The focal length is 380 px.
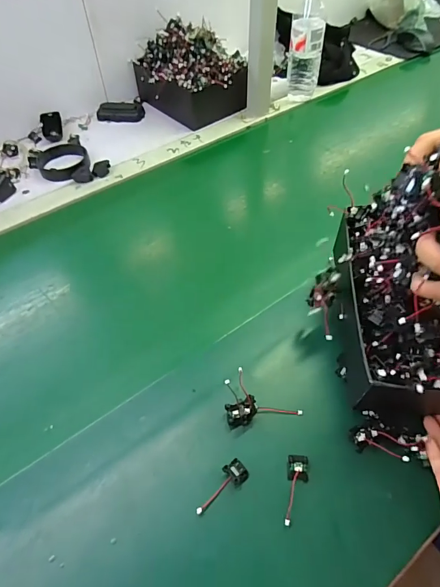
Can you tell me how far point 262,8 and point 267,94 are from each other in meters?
0.152

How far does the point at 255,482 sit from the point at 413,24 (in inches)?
52.76

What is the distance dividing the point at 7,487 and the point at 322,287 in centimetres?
40.8

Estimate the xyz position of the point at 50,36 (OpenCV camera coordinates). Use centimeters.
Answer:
(-34.2, -51.7, 76.4)

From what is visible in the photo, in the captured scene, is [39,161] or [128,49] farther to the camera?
[128,49]

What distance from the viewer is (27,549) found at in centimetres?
38.0

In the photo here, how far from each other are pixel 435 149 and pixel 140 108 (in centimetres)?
71.9

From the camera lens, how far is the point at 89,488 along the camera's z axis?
41.4cm

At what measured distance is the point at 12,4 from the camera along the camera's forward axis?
2.271 feet

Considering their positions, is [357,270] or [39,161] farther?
[39,161]

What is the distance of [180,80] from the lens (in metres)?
0.793

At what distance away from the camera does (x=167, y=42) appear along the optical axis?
815mm

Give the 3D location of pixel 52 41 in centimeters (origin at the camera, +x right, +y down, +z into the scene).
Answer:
(-33.9, -51.1, 77.1)

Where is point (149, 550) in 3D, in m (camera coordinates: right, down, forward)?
(-0.070, 0.252, 0.381)

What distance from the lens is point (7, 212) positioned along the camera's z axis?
27.00 inches

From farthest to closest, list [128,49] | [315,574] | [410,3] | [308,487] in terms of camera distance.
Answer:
1. [410,3]
2. [128,49]
3. [308,487]
4. [315,574]

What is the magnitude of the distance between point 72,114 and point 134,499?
82.4 cm

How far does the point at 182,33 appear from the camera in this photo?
805 millimetres

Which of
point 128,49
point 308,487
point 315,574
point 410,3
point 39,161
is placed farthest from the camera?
point 410,3

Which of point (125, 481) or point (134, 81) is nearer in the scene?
point (125, 481)

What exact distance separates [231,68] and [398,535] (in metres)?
0.841

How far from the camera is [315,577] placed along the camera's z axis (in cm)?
36.1

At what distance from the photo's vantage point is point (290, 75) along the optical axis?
2.913ft
